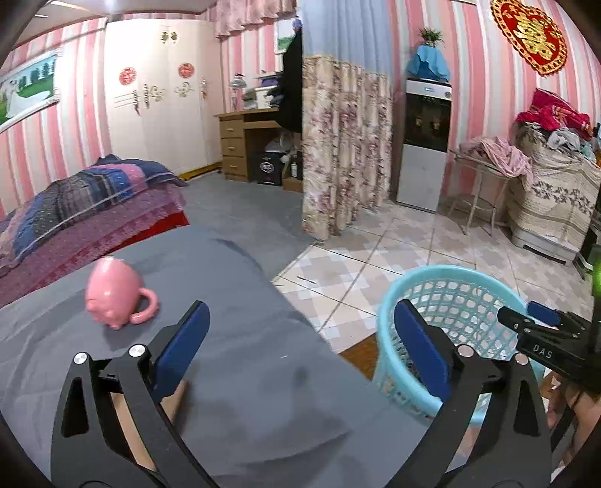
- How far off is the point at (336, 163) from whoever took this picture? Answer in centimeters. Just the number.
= 107.5
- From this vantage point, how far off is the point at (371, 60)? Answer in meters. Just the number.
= 1.012
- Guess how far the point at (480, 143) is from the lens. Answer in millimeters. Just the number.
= 1037
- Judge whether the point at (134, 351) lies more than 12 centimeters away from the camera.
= No
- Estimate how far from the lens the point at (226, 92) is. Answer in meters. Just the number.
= 2.535
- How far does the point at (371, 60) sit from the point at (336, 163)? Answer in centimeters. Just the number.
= 72.4
